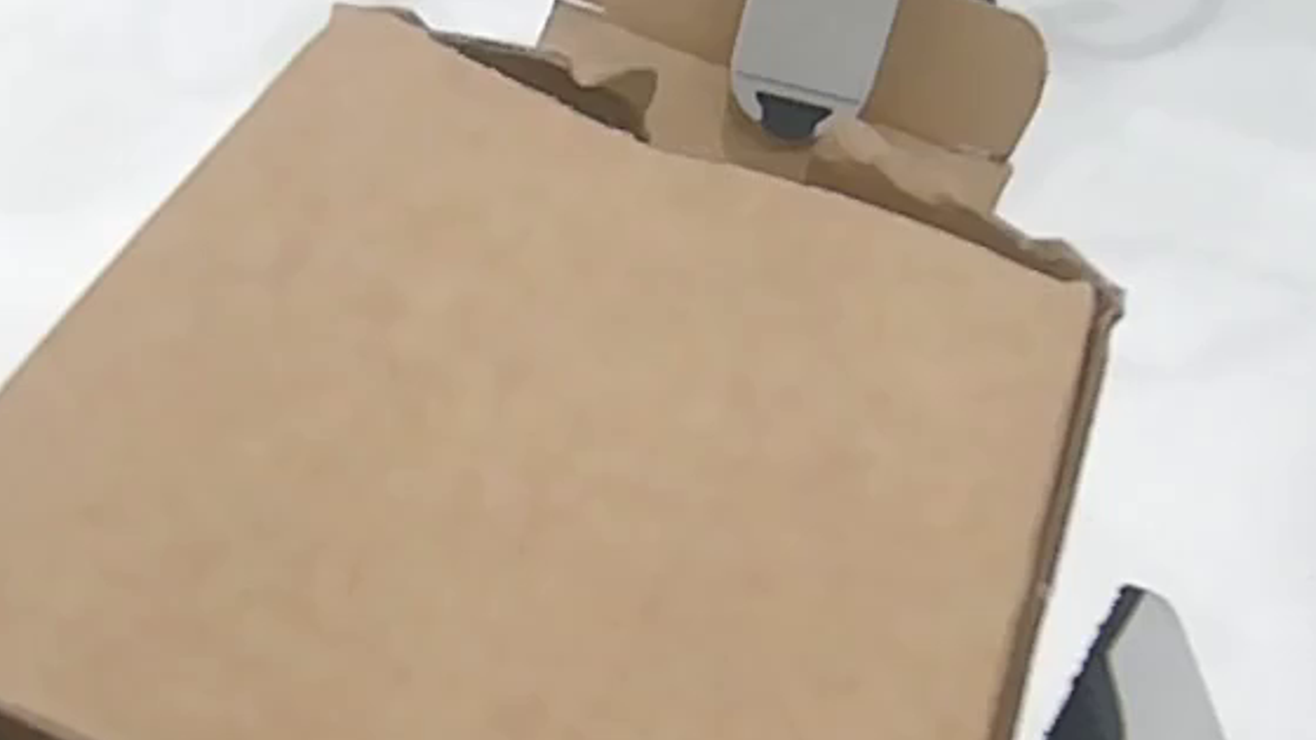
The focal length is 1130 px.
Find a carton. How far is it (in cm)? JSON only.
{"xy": [504, 550], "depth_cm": 9.1}
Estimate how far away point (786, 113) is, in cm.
16.8
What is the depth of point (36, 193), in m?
0.21
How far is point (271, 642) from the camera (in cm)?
8.7
